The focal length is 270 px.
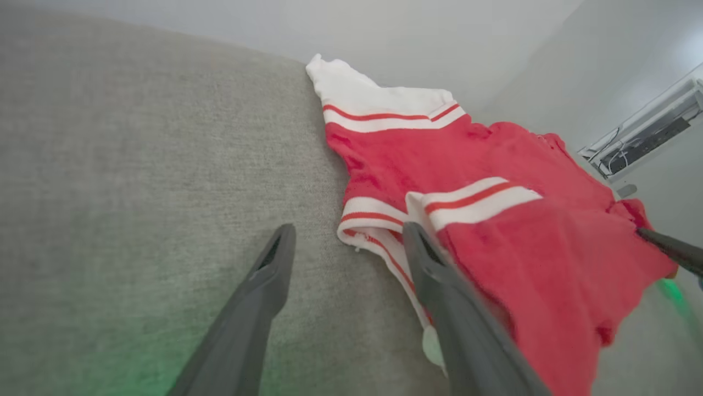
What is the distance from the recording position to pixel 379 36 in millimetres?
406

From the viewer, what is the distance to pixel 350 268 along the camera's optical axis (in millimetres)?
150

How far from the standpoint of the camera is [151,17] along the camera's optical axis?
29.7 centimetres

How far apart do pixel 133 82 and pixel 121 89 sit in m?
0.010

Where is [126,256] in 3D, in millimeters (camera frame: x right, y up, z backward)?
(-94, -29, -111)

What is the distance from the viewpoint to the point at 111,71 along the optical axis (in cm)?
17.2

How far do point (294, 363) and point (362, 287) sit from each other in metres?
0.050

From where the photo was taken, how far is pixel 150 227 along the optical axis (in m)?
0.122

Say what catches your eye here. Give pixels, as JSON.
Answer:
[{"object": "garment", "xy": [494, 220]}]

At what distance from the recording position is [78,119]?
0.469 feet

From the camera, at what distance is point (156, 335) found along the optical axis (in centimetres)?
9.8

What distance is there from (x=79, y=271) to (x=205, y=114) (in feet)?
0.376

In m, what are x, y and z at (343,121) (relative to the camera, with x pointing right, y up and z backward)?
(-0.005, 0.043, -0.176)

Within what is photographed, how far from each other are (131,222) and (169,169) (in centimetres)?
3.6

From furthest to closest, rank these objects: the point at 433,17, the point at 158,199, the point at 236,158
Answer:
1. the point at 433,17
2. the point at 236,158
3. the point at 158,199

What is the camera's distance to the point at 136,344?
0.309 ft

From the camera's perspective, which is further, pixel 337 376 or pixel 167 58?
pixel 167 58

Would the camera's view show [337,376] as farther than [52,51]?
No
